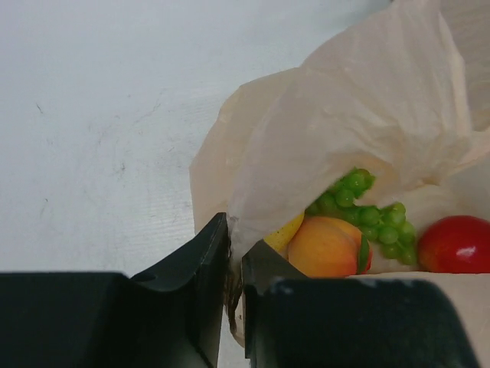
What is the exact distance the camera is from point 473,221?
0.279 meters

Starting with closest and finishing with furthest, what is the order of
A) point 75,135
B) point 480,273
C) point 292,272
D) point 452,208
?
1. point 292,272
2. point 480,273
3. point 452,208
4. point 75,135

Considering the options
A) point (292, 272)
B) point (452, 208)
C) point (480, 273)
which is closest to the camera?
point (292, 272)

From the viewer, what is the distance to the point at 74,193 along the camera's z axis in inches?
13.69

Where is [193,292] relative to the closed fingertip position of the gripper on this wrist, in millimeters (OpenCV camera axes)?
(-6, 5, -85)

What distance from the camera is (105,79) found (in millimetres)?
373

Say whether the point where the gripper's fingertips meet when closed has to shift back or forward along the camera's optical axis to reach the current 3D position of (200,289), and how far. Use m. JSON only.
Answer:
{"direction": "back", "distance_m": 0.078}

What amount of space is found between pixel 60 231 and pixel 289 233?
25.8 cm

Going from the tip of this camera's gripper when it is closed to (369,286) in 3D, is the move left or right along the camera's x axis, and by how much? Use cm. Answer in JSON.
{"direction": "right", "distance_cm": 1.9}

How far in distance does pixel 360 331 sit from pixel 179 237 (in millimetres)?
321

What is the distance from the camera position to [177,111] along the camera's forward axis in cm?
36.4

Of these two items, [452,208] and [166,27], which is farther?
[166,27]

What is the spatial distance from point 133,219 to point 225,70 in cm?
21.1

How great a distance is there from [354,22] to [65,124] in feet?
1.257

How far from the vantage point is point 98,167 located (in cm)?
35.3

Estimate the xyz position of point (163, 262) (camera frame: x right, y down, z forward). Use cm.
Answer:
(-2.3, 2.2, 8.8)

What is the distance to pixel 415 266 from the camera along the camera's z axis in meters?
0.311

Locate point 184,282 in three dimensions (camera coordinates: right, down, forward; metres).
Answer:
(-0.013, 0.021, 0.067)

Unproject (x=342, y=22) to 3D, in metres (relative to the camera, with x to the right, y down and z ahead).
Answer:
(0.126, -0.211, 0.381)

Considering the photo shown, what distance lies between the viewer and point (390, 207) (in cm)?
31.1

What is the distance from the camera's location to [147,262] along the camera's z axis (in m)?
0.333

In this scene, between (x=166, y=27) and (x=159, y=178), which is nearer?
(x=159, y=178)

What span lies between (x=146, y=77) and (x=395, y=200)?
32.5 cm

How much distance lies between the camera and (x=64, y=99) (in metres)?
0.369

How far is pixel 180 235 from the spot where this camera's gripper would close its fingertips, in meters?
0.202

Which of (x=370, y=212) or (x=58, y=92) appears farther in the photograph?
(x=58, y=92)

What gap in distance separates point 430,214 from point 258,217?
0.305m
